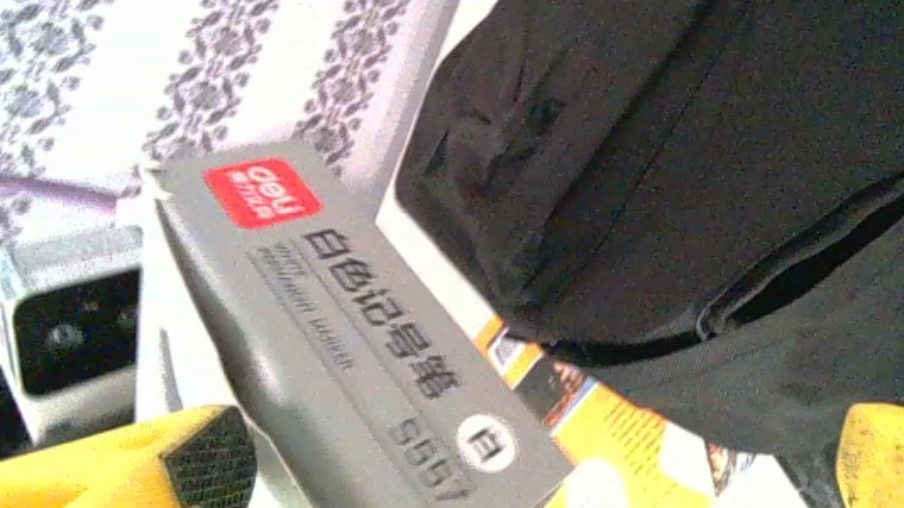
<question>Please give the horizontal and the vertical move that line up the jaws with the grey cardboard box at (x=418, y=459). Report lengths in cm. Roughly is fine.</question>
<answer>left by 2cm and down by 0cm</answer>
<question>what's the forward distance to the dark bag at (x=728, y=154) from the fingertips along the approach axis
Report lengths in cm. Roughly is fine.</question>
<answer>23cm</answer>
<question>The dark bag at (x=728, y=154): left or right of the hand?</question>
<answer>right</answer>
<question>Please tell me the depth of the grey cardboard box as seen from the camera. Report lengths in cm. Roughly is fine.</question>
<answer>9cm</answer>
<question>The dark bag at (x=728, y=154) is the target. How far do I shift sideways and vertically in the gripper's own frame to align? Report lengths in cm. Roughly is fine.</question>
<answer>right by 9cm and down by 5cm</answer>
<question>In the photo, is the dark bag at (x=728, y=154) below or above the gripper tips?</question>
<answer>above</answer>
